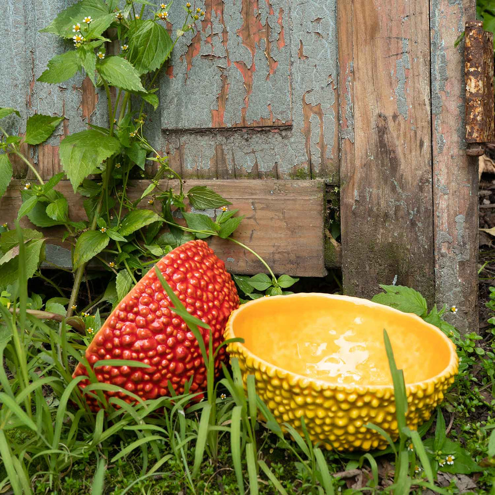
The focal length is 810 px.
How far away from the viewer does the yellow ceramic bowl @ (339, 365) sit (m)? 0.768
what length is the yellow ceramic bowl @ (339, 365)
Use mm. 210
